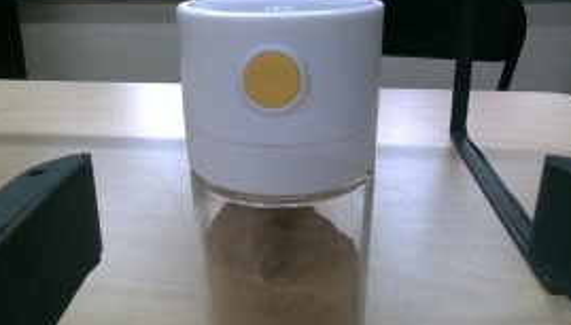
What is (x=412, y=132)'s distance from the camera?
15.86 inches

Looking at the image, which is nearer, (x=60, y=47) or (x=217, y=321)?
(x=217, y=321)

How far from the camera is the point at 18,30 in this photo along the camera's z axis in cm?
133.0

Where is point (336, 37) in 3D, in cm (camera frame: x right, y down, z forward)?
(1.2, -3.0, 11.1)

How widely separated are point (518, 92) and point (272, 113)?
48.9cm

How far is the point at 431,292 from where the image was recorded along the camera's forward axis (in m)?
0.214

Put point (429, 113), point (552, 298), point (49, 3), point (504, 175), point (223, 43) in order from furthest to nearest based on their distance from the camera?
point (49, 3)
point (429, 113)
point (504, 175)
point (552, 298)
point (223, 43)

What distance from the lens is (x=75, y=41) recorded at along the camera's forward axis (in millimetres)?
1621

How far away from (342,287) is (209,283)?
0.044 meters

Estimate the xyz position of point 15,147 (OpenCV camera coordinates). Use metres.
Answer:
(-0.226, -0.012, 0.377)

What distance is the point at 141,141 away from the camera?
38.9cm

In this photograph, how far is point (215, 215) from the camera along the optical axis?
13.7 cm

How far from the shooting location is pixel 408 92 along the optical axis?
52.5cm

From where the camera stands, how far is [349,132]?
0.408 ft

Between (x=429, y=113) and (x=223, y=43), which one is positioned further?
(x=429, y=113)

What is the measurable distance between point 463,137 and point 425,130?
4.1 cm

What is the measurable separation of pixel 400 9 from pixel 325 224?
2.596 feet

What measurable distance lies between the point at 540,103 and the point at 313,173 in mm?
449

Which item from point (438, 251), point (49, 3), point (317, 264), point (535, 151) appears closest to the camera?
point (317, 264)

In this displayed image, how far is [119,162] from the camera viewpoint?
13.73 inches

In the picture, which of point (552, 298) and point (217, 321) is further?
point (552, 298)

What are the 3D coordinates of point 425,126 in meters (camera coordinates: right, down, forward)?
(0.126, -0.033, 0.418)

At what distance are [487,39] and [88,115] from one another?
0.718 meters
